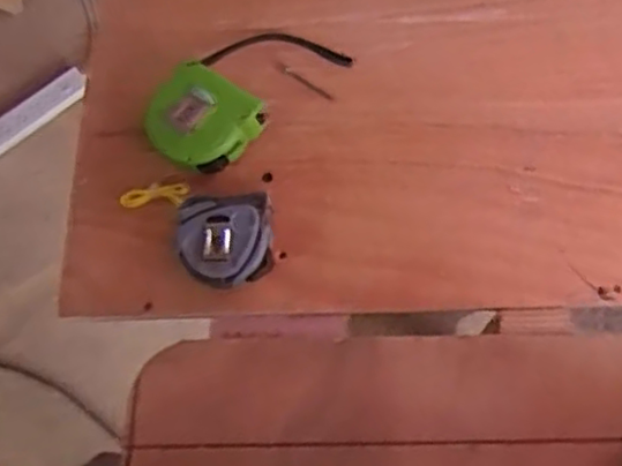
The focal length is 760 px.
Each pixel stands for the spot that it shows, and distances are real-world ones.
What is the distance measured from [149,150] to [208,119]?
6.7cm

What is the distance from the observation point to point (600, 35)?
56.8 cm

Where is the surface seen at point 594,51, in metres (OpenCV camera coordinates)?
(0.225, -0.143, 0.567)

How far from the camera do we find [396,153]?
57.7 centimetres

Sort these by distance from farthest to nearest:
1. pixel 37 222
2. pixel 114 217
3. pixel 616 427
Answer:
pixel 37 222, pixel 114 217, pixel 616 427

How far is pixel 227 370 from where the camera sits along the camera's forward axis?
0.569m

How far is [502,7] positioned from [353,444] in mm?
347

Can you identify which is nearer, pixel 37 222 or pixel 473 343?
pixel 473 343

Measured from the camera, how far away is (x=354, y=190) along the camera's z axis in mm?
576

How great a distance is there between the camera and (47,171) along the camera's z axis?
1.460m

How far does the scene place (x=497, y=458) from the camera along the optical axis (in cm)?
52.6

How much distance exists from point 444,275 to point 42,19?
1141 millimetres

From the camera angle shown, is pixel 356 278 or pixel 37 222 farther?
pixel 37 222

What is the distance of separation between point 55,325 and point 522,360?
100.3 centimetres

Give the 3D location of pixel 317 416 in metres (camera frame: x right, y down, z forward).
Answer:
(0.008, 0.123, 0.547)

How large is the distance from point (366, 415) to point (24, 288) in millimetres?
990

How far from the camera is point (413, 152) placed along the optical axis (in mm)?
575

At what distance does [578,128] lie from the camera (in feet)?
1.838

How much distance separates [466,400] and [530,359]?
0.172 ft

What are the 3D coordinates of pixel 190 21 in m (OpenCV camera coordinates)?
(-0.096, -0.172, 0.615)

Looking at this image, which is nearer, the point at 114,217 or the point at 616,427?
the point at 616,427

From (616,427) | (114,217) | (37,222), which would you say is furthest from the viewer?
(37,222)

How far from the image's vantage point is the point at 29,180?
4.772ft
